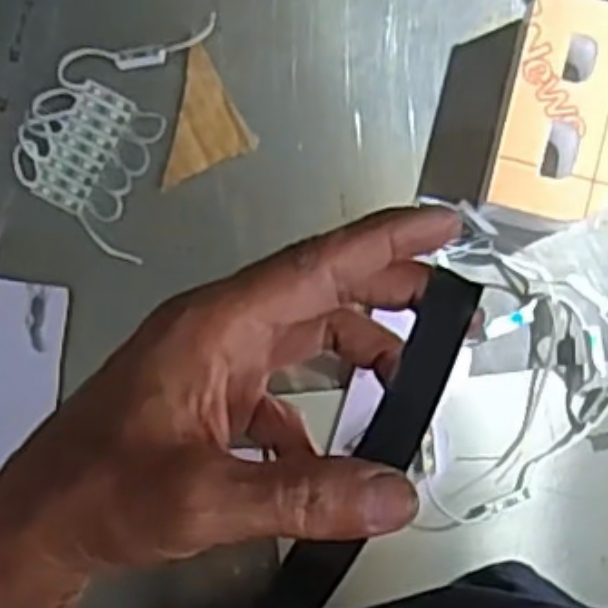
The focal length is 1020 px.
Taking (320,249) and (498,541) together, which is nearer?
(320,249)

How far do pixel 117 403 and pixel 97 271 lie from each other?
0.723 feet

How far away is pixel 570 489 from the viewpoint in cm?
51.3

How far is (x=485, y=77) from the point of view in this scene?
53.2 centimetres

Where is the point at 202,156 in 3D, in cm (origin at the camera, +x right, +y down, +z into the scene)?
(-5.0, -7.3, 52.9)

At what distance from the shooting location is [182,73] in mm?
534

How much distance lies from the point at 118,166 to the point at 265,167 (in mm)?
73

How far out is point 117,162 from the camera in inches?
20.72

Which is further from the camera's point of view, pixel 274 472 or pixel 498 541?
pixel 498 541

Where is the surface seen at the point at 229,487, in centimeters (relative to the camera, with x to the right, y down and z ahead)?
(-2.0, 5.2, 28.6)

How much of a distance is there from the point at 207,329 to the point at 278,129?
0.823 feet

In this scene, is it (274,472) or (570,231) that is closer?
(274,472)

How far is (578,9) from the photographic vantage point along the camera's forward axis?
49.1 centimetres

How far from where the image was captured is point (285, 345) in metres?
0.358

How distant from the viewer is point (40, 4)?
54.1 cm

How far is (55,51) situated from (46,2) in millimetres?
25

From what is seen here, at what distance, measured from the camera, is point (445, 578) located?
19.71 inches

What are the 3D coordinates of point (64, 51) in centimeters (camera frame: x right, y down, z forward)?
(-11.8, -12.5, 53.7)

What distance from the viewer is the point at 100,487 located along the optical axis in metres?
0.290

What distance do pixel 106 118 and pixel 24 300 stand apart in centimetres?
9.9

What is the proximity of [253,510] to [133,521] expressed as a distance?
3.3 cm
